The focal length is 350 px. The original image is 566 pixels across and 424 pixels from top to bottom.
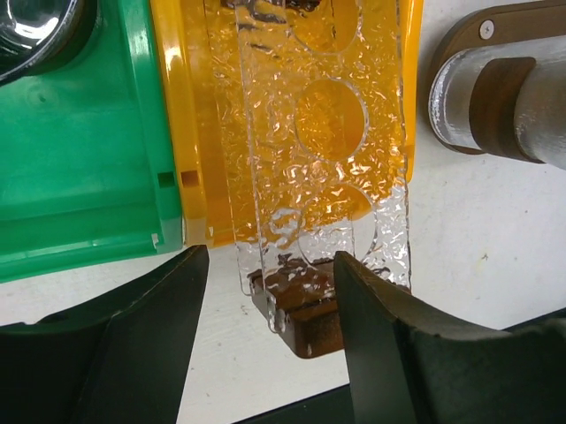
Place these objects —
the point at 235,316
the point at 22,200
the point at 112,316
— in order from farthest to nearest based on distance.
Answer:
the point at 235,316 → the point at 22,200 → the point at 112,316

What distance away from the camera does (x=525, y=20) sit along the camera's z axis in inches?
9.42

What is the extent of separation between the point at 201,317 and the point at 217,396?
0.084 metres

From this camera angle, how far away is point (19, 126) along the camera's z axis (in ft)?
0.609

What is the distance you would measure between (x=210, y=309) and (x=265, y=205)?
0.153 meters

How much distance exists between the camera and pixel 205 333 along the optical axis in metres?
0.272

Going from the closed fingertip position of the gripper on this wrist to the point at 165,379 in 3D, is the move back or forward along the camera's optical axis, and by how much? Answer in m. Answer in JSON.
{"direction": "back", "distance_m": 0.050}

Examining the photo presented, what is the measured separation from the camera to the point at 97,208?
20.8 cm

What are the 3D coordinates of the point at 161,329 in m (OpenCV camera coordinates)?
(-0.033, 0.032, 0.096)

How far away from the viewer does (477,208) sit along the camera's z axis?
1.054 ft

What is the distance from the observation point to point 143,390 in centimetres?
8.4

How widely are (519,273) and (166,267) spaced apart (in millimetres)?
398

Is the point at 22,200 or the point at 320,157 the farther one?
the point at 22,200

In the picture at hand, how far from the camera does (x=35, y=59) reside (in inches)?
3.73

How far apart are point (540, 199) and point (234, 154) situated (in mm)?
344

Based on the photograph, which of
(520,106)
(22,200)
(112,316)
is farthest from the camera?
(22,200)

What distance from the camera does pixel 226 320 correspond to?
27.4 centimetres

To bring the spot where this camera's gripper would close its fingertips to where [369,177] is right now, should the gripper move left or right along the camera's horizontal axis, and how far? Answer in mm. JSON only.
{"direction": "right", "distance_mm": 45}

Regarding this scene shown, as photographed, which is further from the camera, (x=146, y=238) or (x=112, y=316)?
(x=146, y=238)

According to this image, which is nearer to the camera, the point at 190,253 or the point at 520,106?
the point at 190,253

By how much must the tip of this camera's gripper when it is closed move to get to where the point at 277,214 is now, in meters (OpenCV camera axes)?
(0.003, -0.018, -0.005)

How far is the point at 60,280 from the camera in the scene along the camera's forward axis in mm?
223

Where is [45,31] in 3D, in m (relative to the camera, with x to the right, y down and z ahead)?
(-0.119, -0.093, 0.173)

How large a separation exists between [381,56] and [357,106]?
0.084ft

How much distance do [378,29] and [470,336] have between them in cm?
14.0

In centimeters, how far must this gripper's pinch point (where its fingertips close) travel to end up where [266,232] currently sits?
1.2

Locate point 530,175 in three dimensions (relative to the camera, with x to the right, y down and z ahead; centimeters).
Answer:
(23.9, -3.9, 33.0)
